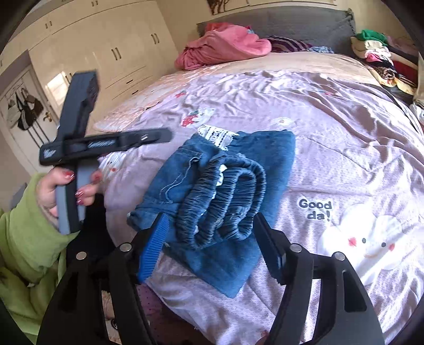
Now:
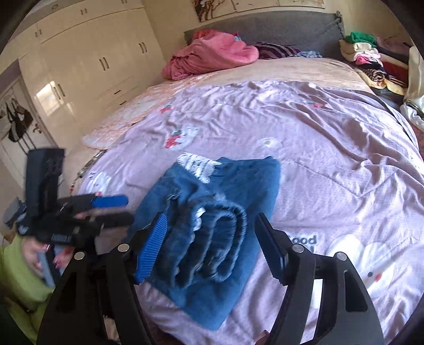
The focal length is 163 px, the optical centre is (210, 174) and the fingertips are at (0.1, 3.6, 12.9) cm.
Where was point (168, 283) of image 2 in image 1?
[185, 243]
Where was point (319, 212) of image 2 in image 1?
[332, 180]
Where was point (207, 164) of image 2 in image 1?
[226, 135]
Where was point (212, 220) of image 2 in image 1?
[234, 176]
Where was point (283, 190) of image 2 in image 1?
[298, 160]
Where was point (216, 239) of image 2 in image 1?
[236, 198]
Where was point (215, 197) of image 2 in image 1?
[237, 154]
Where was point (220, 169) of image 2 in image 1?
[238, 139]
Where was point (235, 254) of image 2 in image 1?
[255, 212]
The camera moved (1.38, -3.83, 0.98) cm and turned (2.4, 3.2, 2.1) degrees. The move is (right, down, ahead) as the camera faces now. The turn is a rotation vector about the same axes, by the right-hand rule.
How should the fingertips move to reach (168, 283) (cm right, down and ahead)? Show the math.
Same point in image 1: (185, 243)
Lens distortion: too large to triangulate
Depth by eye ≈ 14.6 cm
Right of the camera ≈ -4.7 cm
Down from the camera ≈ 12.0 cm
From the fingertips = (right, down, depth) - fingertips = (-4.7, 12.0, 14.6) - (0.1, 3.6, 12.9) = (-4.8, 8.4, 1.7) cm
Between the fingers? no
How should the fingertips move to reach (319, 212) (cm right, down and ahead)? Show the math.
Same point in image 1: (332, 180)
Lens distortion: too large to triangulate
Depth by eye ≈ 17.1 cm
Right of the camera ≈ 14.0 cm
Down from the camera ≈ 4.9 cm
From the fingertips = (right, down, depth) - fingertips = (14.0, 4.9, 17.1) - (0.1, 3.6, 12.9) = (13.9, 1.3, 4.2) cm
Between the fingers? no
